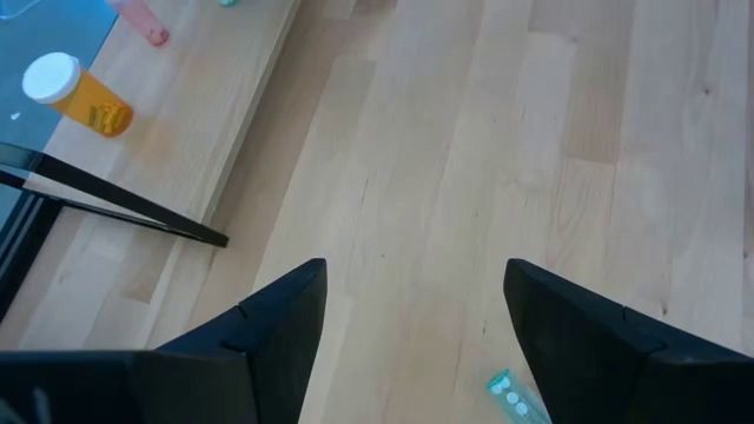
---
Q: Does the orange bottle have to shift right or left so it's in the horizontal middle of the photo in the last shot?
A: Right
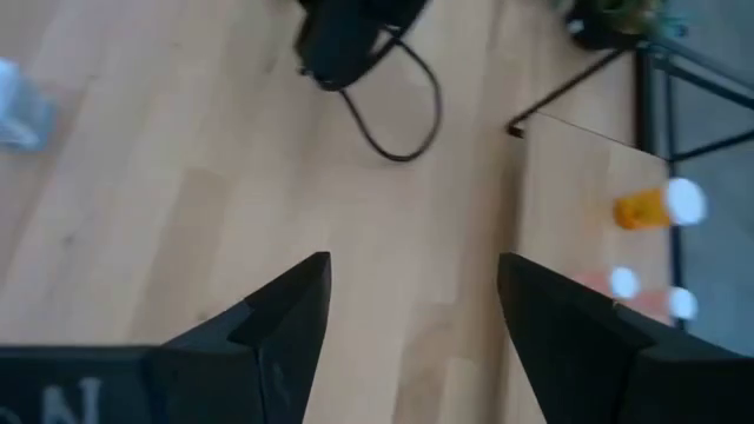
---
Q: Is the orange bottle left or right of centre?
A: Right
